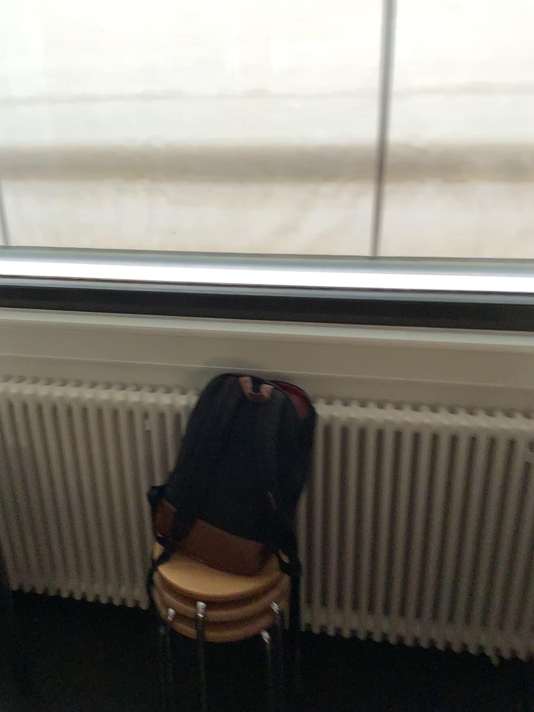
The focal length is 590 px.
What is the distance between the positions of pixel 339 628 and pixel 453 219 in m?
1.27

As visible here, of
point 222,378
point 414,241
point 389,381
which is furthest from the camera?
point 414,241

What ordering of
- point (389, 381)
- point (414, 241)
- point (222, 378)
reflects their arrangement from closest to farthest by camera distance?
point (222, 378)
point (389, 381)
point (414, 241)

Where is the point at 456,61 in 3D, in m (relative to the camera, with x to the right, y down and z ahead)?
(0.48, -0.72, 1.50)

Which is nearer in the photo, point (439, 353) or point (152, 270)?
point (439, 353)

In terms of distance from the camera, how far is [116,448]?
1.72 meters

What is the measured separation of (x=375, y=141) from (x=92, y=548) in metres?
1.48

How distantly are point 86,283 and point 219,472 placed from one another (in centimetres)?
71

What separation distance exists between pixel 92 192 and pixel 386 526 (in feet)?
4.36

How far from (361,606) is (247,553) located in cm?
61

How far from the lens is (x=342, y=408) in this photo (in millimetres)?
1566

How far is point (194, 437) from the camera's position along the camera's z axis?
4.66 feet

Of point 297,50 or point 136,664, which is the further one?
point 136,664

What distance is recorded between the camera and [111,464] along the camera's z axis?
1.74 meters

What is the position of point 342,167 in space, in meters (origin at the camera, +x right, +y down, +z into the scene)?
(0.21, -0.50, 1.65)

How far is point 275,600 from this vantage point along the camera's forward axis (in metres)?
1.52

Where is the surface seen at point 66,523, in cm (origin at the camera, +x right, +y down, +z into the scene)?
(-62, 55, 186)

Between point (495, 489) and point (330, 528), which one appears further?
point (330, 528)

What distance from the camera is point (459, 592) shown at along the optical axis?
1723mm

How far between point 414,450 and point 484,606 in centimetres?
54

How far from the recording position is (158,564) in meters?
1.46

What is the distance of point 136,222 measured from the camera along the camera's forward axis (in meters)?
1.83

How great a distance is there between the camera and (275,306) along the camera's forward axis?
1.61 m
